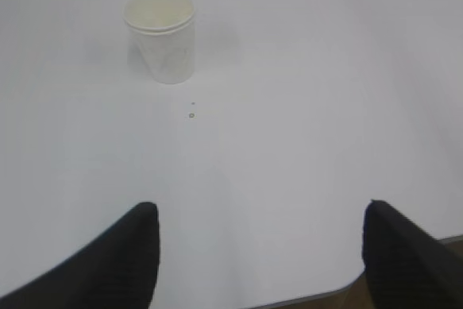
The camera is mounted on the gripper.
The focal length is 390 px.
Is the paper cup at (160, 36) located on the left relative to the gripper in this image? yes
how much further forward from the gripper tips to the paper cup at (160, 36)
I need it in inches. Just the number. 12.2
